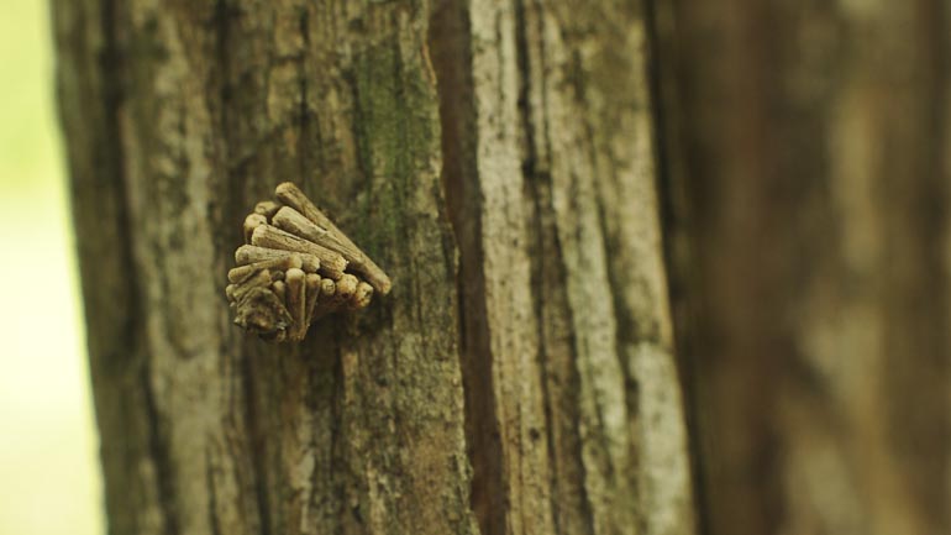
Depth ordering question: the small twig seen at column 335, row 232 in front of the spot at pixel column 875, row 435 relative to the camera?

Yes

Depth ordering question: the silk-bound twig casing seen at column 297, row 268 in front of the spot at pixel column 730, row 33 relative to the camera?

Yes

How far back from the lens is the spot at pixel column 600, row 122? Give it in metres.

0.126 metres

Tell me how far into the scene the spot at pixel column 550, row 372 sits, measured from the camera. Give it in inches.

4.8 inches

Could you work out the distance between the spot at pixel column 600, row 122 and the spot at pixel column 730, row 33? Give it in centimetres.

4.0 centimetres

